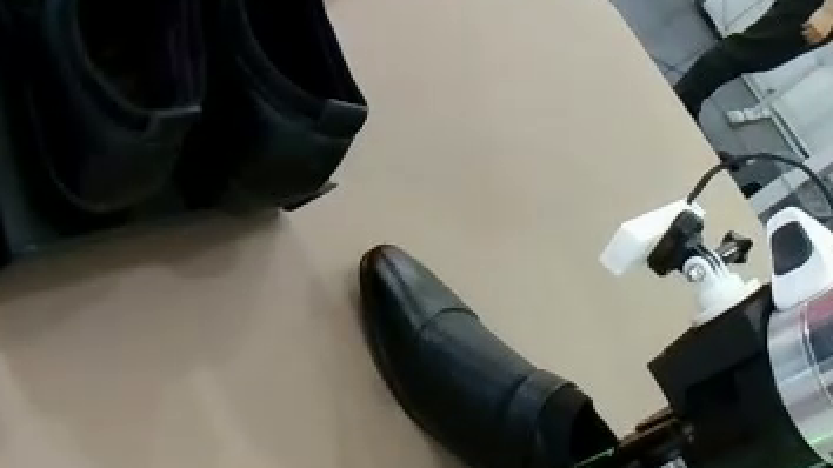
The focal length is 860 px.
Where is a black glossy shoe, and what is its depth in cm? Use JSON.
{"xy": [518, 424], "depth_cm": 51.5}
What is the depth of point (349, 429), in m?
0.519
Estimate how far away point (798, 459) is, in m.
0.393
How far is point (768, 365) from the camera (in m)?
0.385
